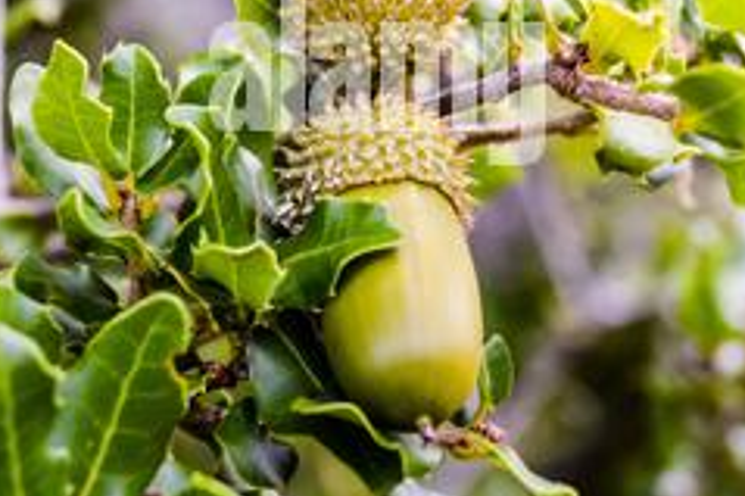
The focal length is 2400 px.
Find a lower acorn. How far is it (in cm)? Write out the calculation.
Location: (409, 282)
Endpoints: (369, 107), (425, 416)
Size in pixels = sqrt((425 - 369)**2 + (416 - 107)**2) = 314 px
Actual size ~ 3.3 cm
Depth = focal length * actual size / size in pixels = 2400 * 3.3 / 314 = 25.2 cm
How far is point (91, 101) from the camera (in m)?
0.260
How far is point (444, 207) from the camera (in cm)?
26.6
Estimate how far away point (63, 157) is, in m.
0.267
